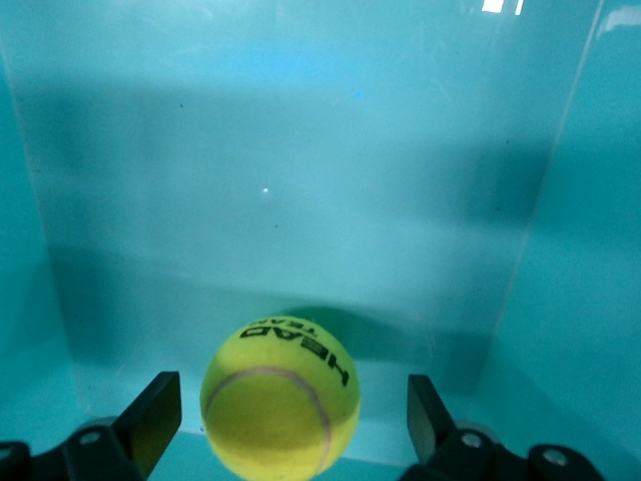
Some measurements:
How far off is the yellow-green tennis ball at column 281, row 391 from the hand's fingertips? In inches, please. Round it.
1

